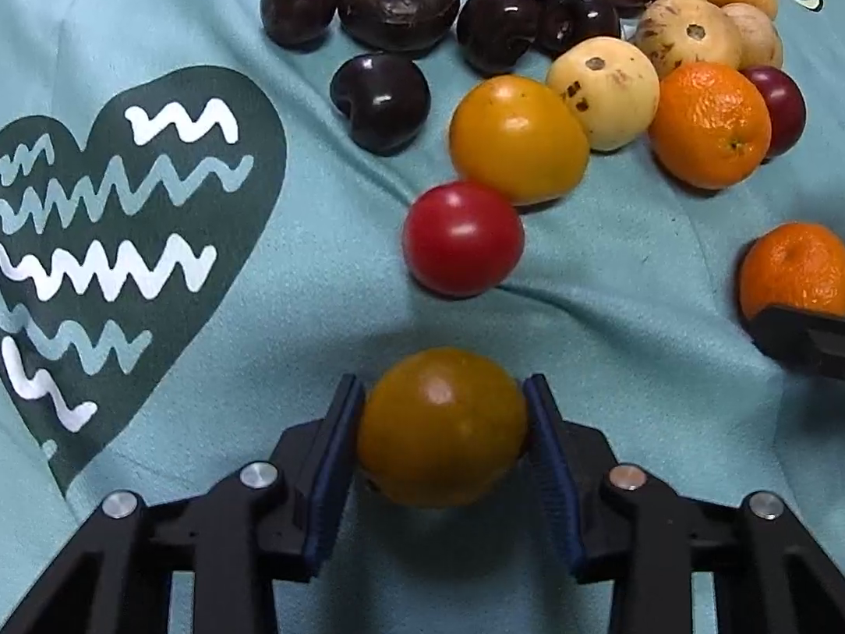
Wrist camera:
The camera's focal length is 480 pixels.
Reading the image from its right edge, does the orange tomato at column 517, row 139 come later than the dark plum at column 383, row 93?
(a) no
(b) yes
a
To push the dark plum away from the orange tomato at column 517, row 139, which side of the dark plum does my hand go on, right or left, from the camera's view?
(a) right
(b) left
a
